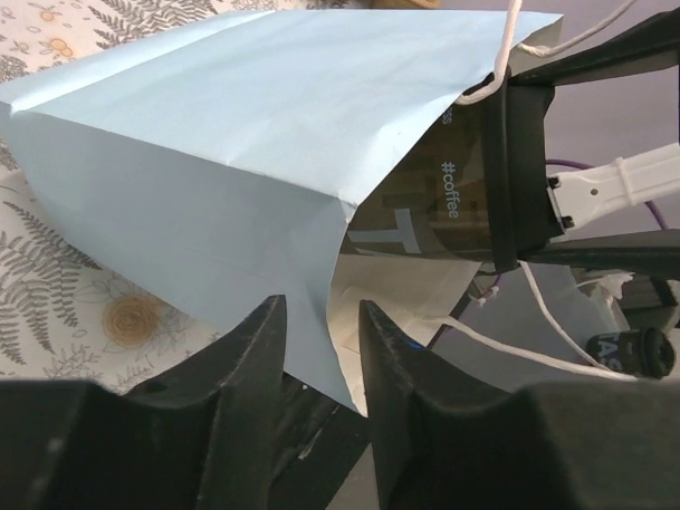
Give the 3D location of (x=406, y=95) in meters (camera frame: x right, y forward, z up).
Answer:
(0.024, 0.157, 0.057)

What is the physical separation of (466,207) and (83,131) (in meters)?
0.164

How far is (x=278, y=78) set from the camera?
0.190m

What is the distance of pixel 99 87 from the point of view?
0.216 meters

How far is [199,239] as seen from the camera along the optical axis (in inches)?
7.03

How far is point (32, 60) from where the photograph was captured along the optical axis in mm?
326

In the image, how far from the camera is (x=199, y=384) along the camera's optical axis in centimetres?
7.4

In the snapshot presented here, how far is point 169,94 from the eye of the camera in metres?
0.195

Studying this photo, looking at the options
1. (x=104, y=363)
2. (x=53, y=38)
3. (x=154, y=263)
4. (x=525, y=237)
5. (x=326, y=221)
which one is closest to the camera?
(x=326, y=221)

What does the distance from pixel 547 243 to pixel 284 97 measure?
0.414 feet

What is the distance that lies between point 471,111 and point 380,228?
6.1cm

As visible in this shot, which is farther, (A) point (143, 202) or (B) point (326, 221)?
(A) point (143, 202)

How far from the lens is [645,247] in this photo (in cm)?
16.9

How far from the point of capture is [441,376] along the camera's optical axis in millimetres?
81

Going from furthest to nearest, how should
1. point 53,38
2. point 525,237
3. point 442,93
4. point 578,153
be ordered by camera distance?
1. point 578,153
2. point 53,38
3. point 525,237
4. point 442,93

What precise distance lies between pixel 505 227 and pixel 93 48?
0.366m

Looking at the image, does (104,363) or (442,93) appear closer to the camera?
(442,93)

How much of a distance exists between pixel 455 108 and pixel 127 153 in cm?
13.1

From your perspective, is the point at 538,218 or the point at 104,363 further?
the point at 104,363

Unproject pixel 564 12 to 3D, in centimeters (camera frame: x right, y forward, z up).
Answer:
(32.3, 63.5, 34.9)

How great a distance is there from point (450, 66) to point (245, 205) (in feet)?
0.328

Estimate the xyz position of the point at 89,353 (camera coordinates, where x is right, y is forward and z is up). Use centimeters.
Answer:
(-18.3, 31.1, -7.2)

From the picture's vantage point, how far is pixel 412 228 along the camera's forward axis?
0.616ft
